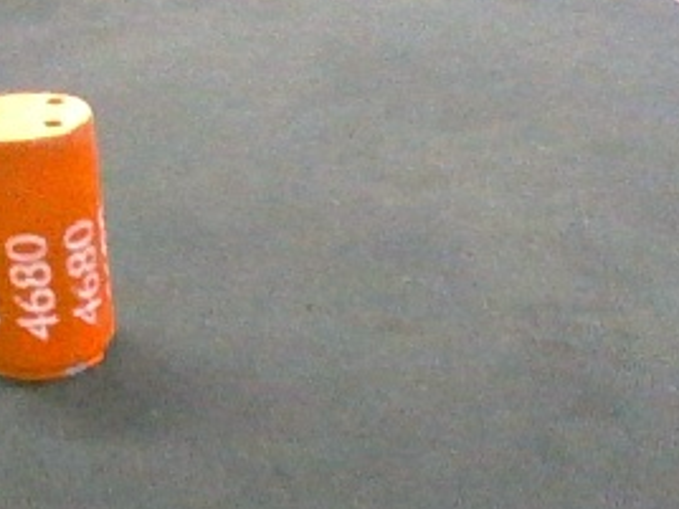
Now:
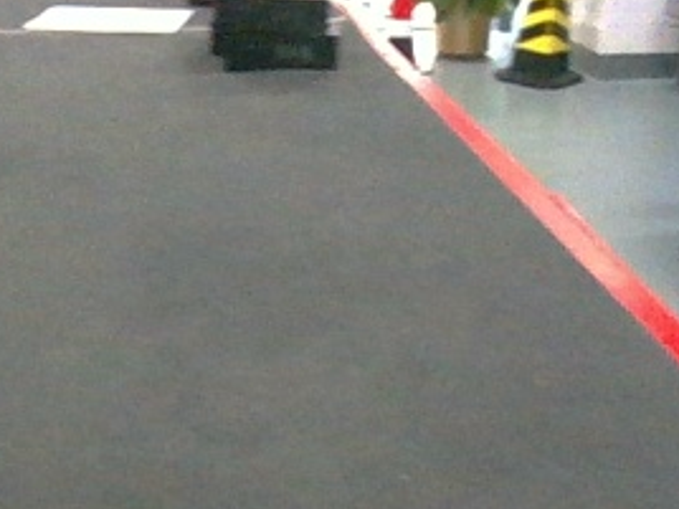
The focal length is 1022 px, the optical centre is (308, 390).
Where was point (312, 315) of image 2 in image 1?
[503, 111]
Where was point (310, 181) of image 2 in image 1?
[514, 26]
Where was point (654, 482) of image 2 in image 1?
out of view
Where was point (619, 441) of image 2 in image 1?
out of view
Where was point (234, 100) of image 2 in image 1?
out of view
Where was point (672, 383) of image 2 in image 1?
out of view
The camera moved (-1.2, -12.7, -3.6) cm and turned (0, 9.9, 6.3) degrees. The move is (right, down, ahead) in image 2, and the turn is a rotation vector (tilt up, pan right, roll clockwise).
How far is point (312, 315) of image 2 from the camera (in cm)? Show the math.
Match in image 1: (503, 111)
Lens distortion: small
With the camera's turn undone = (503, 111) rotated by (0, -9.9, -6.3) degrees = (293, 105)
Parallax in y = 105 - 315 = -210 px
Pixels from centre = 105 - 390 = -285 px
Depth = (focal length * move down - pixels from centre * move ahead) / parallax = (1022 * (-12.7) - (-285) * (-3.6)) / (-210) = (-12979.4 - 1026) / (-210) = -14005.4 / (-210) = 66.7 cm
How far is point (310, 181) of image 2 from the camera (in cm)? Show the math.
Match in image 1: (514, 26)
Lens distortion: small
With the camera's turn undone = (514, 26) rotated by (0, -9.9, -6.3) degrees = (295, 21)
Parallax in y = 21 - 181 = -160 px
Pixels from centre = 21 - 390 = -369 px
Depth = (focal length * move down - pixels from centre * move ahead) / parallax = (1022 * (-12.7) - (-369) * (-3.6)) / (-160) = (-12979.4 - 1328.4) / (-160) = -14307.8 / (-160) = 89.4 cm
